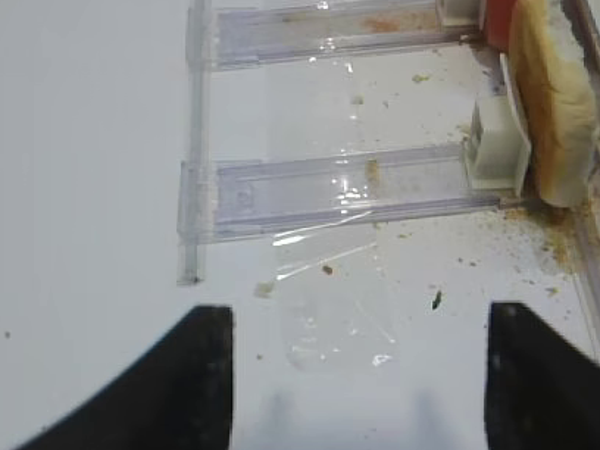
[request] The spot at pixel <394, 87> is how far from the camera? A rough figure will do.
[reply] 0.36 metres
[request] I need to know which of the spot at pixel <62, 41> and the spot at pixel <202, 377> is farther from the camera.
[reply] the spot at pixel <62, 41>
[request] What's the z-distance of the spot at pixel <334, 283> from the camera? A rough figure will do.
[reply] 0.31 metres
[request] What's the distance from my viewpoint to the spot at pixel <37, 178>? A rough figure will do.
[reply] 0.35 metres
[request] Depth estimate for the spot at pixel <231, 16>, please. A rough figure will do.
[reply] 0.39 metres
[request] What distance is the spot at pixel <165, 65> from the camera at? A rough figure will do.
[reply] 0.38 metres
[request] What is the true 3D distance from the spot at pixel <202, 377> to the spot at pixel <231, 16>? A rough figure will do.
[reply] 0.32 metres
